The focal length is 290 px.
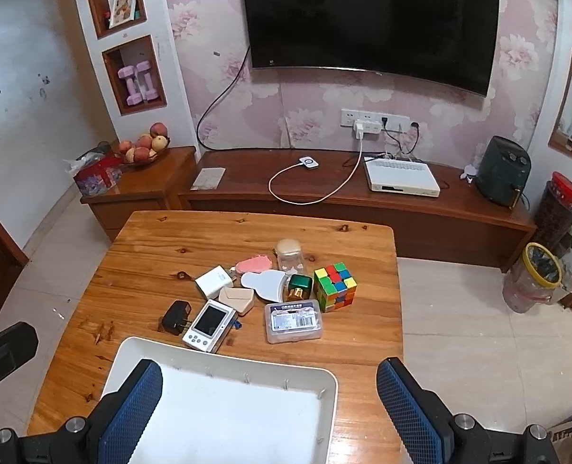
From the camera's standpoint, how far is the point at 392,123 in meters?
1.26

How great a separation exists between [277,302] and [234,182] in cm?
88.1

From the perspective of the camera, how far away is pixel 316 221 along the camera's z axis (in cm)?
62.8

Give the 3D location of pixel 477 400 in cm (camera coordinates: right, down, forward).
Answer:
(77.7, 62.0, 82.8)

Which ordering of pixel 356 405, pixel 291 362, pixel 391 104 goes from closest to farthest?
pixel 356 405, pixel 291 362, pixel 391 104

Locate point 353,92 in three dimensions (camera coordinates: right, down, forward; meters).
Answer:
(0.304, -0.637, 1.190)

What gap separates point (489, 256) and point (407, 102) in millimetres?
859

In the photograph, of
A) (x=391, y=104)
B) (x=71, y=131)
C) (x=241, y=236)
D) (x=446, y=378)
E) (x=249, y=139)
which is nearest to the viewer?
(x=241, y=236)

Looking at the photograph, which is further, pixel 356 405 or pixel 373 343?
pixel 373 343

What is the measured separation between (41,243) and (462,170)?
2.77 m

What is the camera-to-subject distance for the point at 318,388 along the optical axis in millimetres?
354

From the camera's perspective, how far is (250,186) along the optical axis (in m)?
1.22

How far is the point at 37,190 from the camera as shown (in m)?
1.62

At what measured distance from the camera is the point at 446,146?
1279 millimetres

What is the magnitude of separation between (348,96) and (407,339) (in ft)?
3.52

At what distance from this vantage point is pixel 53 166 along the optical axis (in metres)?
1.75

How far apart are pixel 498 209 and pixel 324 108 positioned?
3.068ft

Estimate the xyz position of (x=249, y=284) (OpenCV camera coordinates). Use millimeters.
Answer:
(-62, 89, 493)

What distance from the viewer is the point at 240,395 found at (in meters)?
0.37

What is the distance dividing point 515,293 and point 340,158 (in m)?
1.09

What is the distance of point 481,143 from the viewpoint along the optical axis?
47.75 inches

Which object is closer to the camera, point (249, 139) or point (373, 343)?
point (373, 343)

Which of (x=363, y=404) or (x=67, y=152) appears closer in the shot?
(x=363, y=404)
